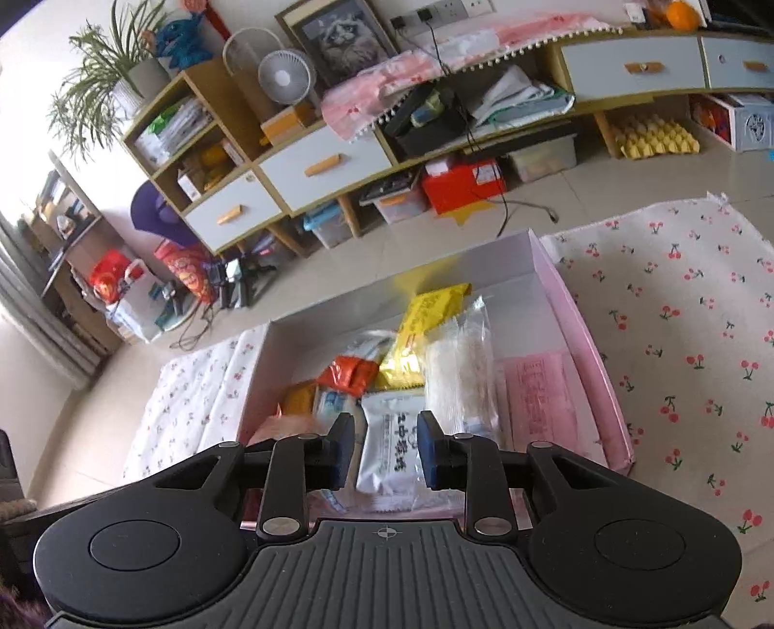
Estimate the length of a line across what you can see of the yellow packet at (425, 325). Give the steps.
Physical span ≈ 8.6 cm
Endpoints: (393, 388), (445, 288)
Apparent span = √((445 - 393)² + (388 - 288)²) = 113 px
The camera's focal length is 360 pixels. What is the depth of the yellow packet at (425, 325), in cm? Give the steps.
Depth = focal length × physical span / apparent span = 360 × 8.6 / 113 = 27.4 cm
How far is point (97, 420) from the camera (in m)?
1.46
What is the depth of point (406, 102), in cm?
78.4
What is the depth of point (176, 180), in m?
1.05
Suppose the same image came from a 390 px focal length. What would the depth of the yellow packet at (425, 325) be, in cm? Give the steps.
Depth = focal length × physical span / apparent span = 390 × 8.6 / 113 = 29.7 cm
